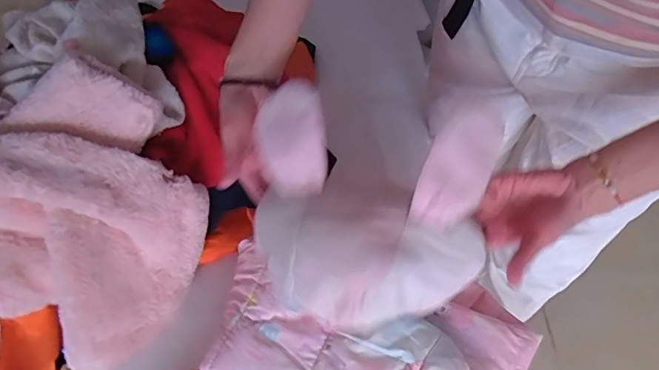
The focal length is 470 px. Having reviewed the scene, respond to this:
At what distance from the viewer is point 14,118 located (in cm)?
53.3

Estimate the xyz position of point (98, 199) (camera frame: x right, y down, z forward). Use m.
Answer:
(-0.252, 0.016, 0.516)

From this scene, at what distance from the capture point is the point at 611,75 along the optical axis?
51.1 centimetres

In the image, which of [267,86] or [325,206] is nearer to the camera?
[325,206]

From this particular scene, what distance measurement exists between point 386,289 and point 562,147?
0.343 m

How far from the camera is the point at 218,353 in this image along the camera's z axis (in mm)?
524

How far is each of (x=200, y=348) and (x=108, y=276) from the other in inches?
6.35

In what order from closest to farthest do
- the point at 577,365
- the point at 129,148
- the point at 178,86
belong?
the point at 129,148 → the point at 178,86 → the point at 577,365

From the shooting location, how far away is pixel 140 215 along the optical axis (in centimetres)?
54.1

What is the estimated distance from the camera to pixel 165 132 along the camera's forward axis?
0.621m

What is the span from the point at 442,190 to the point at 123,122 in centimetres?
37.8

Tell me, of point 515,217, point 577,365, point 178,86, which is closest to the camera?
point 515,217

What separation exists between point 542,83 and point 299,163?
315mm

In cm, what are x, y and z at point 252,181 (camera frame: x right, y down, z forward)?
(-8.6, -0.4, 53.1)

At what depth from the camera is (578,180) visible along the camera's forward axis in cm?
45.0

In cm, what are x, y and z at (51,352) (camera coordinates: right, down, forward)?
(-34.2, 20.6, 58.3)

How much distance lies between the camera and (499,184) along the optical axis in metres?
0.468

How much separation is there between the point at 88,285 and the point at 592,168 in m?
0.540

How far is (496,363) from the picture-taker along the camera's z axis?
52.8cm

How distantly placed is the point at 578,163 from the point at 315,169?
25.2cm

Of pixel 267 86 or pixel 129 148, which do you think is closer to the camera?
pixel 267 86

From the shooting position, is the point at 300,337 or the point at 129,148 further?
the point at 129,148

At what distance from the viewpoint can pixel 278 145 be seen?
0.435 meters
